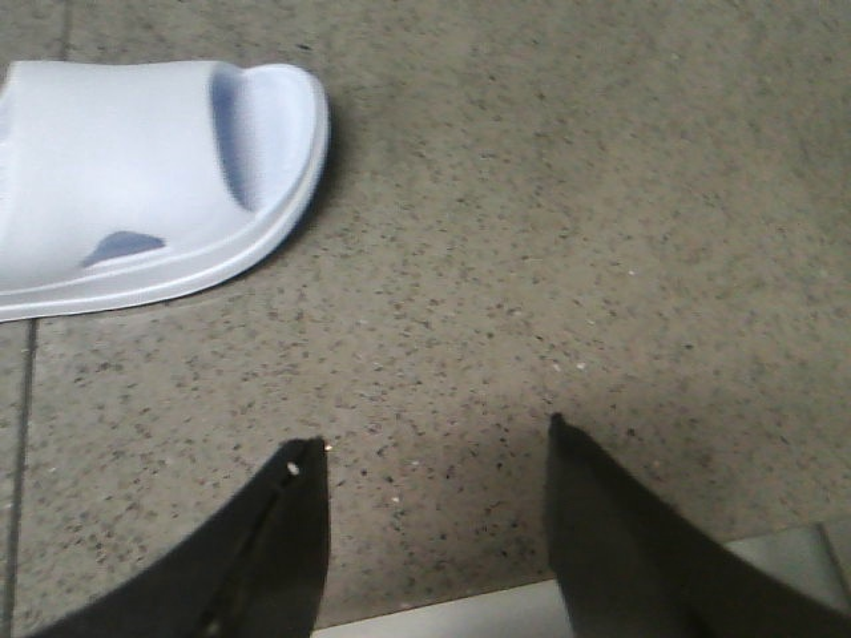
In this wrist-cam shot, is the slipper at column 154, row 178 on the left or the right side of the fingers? Left, as far as I can tell.
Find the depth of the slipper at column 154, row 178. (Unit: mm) It's about 254 mm away.
